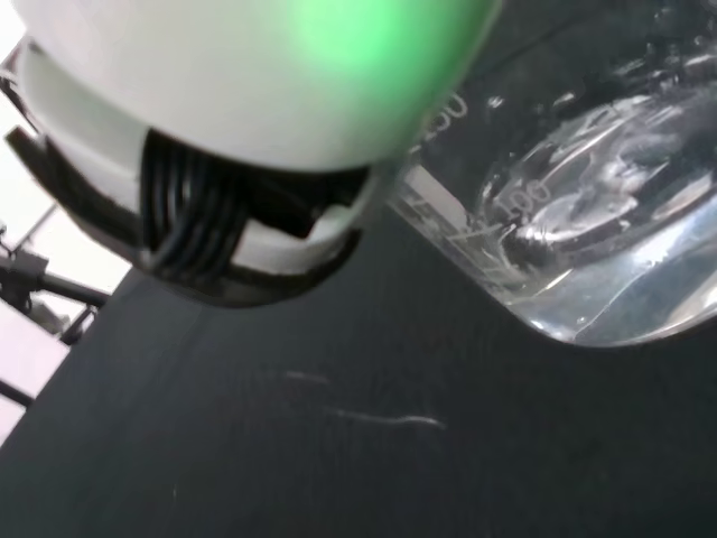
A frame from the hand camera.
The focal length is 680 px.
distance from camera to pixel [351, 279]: 36 cm.
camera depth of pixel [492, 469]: 20 cm.
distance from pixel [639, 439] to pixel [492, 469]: 4 cm.
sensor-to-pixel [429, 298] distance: 29 cm.
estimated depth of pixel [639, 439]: 18 cm.
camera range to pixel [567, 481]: 18 cm.
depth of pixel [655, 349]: 19 cm.
